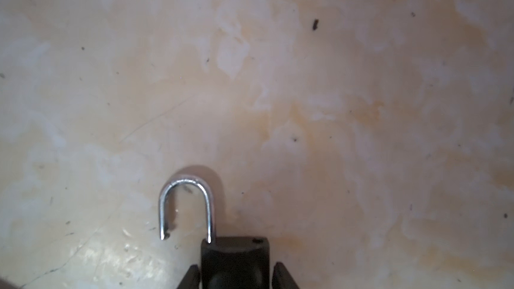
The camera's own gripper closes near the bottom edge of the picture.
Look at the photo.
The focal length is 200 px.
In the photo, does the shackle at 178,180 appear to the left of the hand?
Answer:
yes
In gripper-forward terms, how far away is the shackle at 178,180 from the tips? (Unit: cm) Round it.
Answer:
2
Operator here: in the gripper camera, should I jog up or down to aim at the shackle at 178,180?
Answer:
up
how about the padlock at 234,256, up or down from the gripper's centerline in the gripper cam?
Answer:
up
